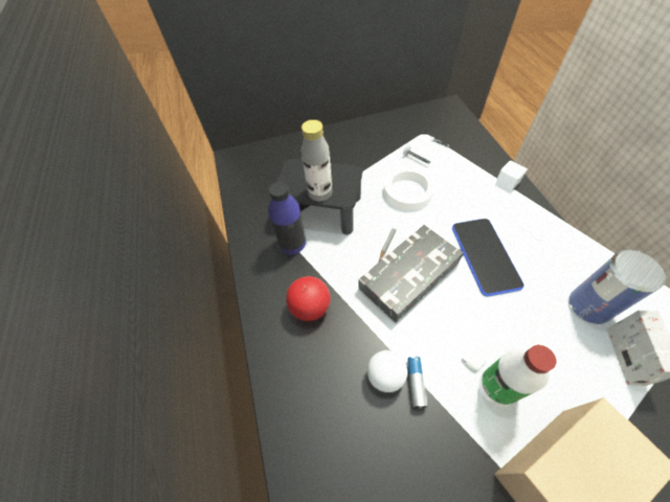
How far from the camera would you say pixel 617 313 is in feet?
1.691

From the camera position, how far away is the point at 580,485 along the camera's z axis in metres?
0.364

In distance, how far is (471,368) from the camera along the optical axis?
523 mm

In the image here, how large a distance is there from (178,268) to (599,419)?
621mm

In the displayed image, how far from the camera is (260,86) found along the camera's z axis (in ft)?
2.621

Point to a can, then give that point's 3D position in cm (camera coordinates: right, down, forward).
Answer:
(617, 287), at (38.5, 4.9, 47.7)

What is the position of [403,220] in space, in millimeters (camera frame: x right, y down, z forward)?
(135, -61, 690)

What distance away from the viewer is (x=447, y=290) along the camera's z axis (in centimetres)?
60.2

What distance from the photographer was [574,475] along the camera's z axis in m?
0.369

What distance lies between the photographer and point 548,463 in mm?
376

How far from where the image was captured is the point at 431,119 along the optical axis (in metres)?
0.855

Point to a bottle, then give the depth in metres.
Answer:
(517, 374), 0.413 metres

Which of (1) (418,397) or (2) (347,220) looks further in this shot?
(2) (347,220)

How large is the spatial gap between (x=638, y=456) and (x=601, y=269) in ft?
0.785

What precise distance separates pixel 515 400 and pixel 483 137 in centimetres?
58.9

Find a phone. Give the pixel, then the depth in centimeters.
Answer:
[487,257], 62.4 centimeters

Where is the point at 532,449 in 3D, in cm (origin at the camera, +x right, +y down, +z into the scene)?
(24.3, 24.5, 43.1)

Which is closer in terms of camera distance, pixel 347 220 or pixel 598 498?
pixel 598 498

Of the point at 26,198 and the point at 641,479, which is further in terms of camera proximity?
the point at 641,479

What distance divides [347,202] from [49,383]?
1.533 ft
